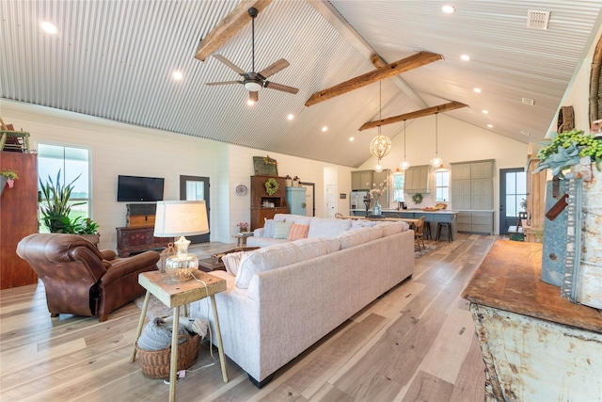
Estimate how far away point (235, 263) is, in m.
2.19
